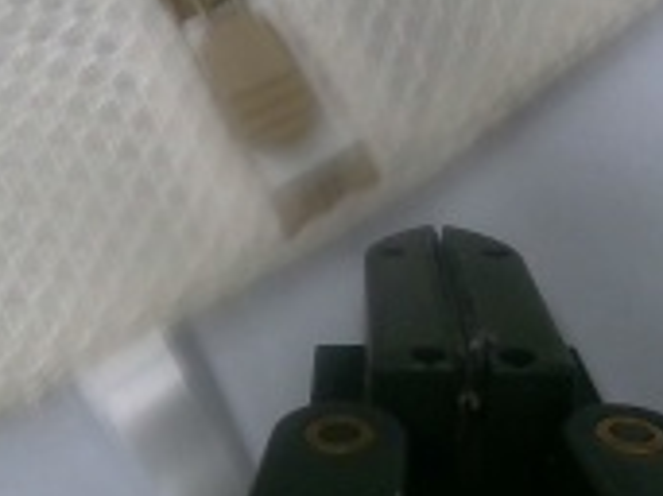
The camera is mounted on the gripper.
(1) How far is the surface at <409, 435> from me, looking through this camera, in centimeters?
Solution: 8 cm.
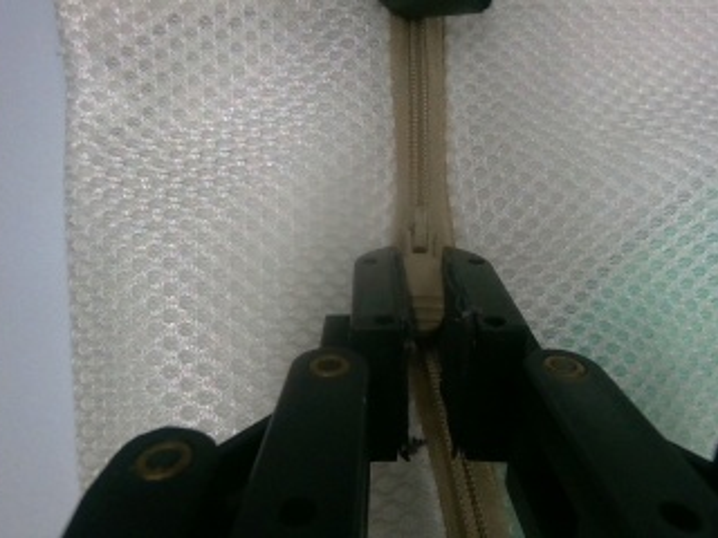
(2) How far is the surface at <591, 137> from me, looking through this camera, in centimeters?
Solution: 13 cm.
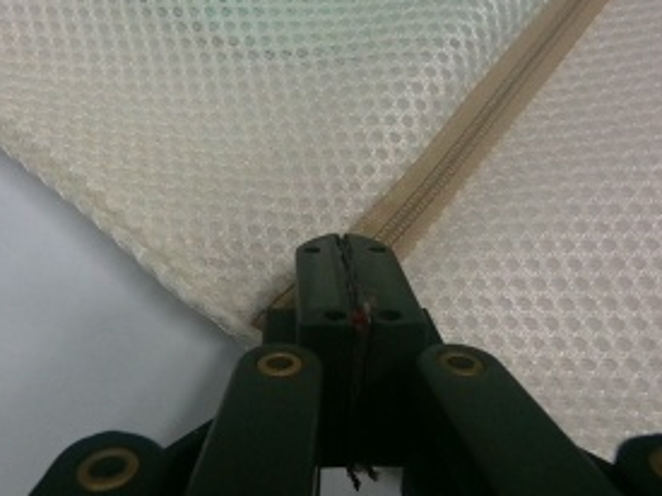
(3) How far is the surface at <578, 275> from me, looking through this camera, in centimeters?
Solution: 11 cm.
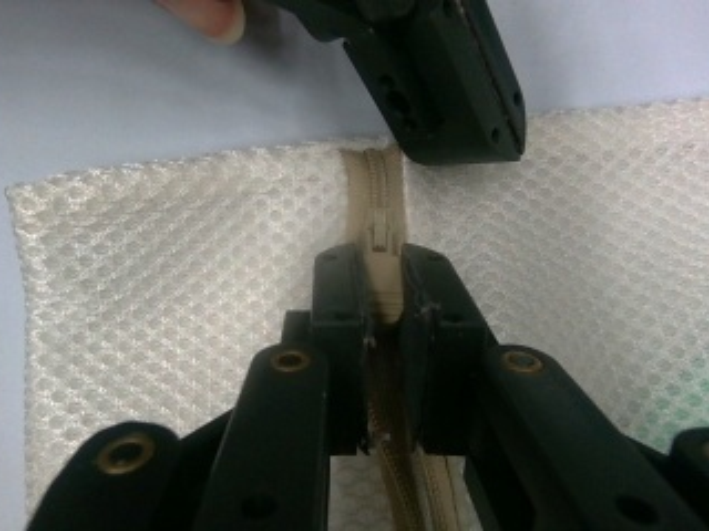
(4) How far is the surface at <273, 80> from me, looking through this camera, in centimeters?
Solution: 13 cm.
